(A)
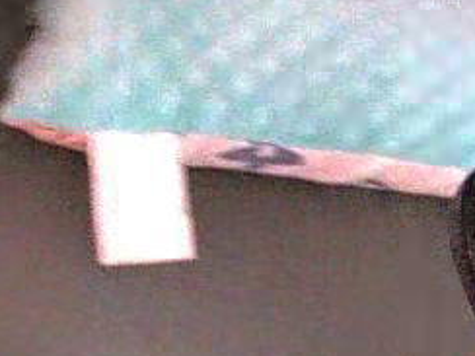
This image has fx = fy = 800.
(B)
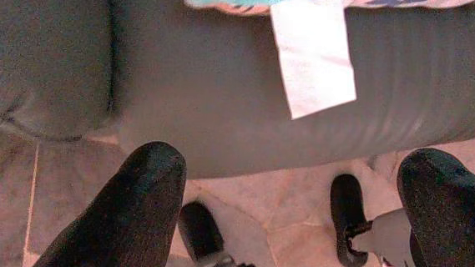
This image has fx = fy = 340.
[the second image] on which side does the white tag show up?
right
